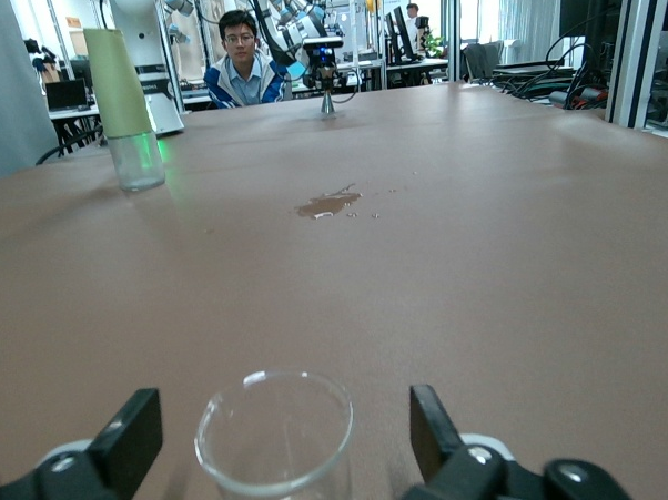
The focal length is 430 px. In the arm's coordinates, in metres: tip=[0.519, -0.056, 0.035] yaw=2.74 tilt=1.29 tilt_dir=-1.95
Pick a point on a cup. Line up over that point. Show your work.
Cup: at (272, 439)
Spot straight below the gripper: (300, 475)
Offset right in the picture ≈ -0.014 m
Offset up in the picture ≈ 0.020 m
Picture right, in the arm's axes = (cos(yaw), sin(yaw)) = (cos(2.74), sin(2.74)) = (-0.920, 0.391)
Picture up, in the arm's axes = (-sin(yaw), cos(yaw)) = (-0.391, -0.920)
Move = offset right × picture right + offset up × picture up = -0.014 × (-0.920, 0.391) + 0.020 × (-0.391, -0.920) = (0.005, -0.024) m
New position = tip + move = (0.519, -0.056) + (0.005, -0.024) = (0.524, -0.080) m
Length of the move = √(0.005² + (-0.024)²) = 0.025 m
Lined up before the move (within 0.02 m)? 0.025 ≥ 0.02, so no
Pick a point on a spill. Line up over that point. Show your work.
Spill: at (326, 205)
Spot straight below the gripper: (300, 475)
Offset right in the picture ≈ 0.024 m
Offset up in the picture ≈ 0.350 m
Picture right, in the arm's axes = (cos(yaw), sin(yaw)) = (cos(2.74), sin(2.74)) = (-0.920, 0.391)
Picture up, in the arm's axes = (-sin(yaw), cos(yaw)) = (-0.391, -0.920)
Move = offset right × picture right + offset up × picture up = 0.024 × (-0.920, 0.391) + 0.350 × (-0.391, -0.920) = (-0.159, -0.313) m
New position = tip + move = (0.519, -0.056) + (-0.159, -0.313) = (0.360, -0.369) m
Length of the move = √((-0.159)² + (-0.313)²) = 0.351 m
Lined up before the move (within 0.02 m)? 0.351 ≥ 0.02, so no
